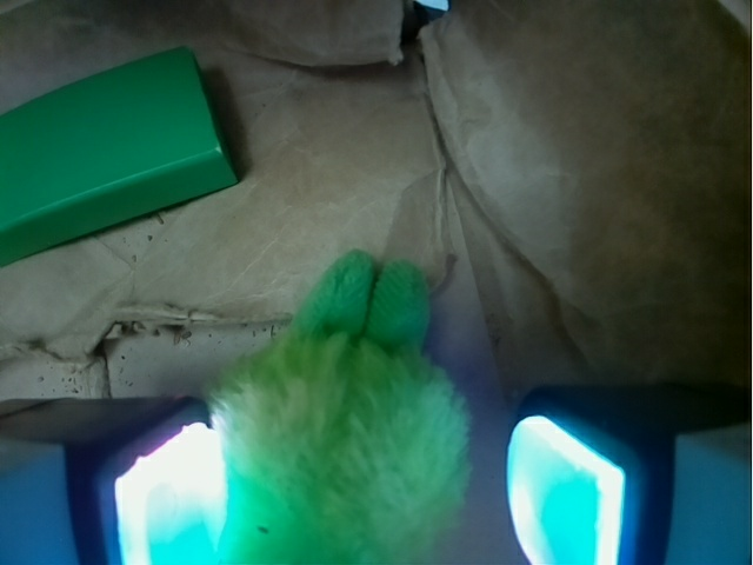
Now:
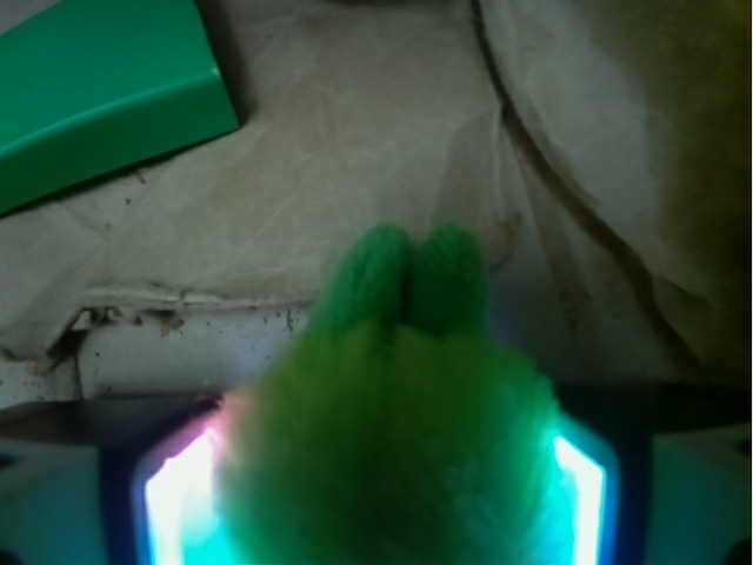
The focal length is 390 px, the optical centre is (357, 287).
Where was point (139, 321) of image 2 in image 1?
[157, 333]
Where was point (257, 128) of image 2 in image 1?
[251, 183]
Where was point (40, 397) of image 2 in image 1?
[75, 390]
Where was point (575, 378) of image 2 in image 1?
[497, 386]
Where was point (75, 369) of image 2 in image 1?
[105, 368]
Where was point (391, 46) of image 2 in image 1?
[359, 116]
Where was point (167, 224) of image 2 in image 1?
[180, 258]
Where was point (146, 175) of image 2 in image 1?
[164, 217]
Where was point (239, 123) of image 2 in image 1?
[237, 179]
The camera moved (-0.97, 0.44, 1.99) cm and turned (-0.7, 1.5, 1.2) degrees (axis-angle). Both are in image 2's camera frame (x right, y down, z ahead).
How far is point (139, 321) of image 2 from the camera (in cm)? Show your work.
In image 1: (157, 333)
Lens distortion: small
With the camera's turn undone = (157, 333) rotated by (0.7, -1.5, -1.2) degrees = (145, 333)
Parallax in y = 333 − 321 = 12 px
Pixels from centre = 333 − 287 = 46 px
Depth = (focal length × move down − pixels from centre × move ahead) ÷ parallax = (390 × 0.44 − 46 × 1.99) ÷ 12 = (171.6 − 91.54) ÷ 12 = 80.06 ÷ 12 = 6.7 cm
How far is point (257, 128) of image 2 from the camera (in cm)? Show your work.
In image 1: (251, 183)
Lens distortion: small
With the camera's turn undone = (251, 183) rotated by (0.7, -1.5, -1.2) degrees = (237, 179)
Parallax in y = 179 − 128 = 51 px
Pixels from centre = 179 − 287 = -108 px
Depth = (focal length × move down − pixels from centre × move ahead) ÷ parallax = (390 × 0.44 − (-108) × 1.99) ÷ 51 = (171.6 − (-214.92)) ÷ 51 = 386.52 ÷ 51 = 7.6 cm
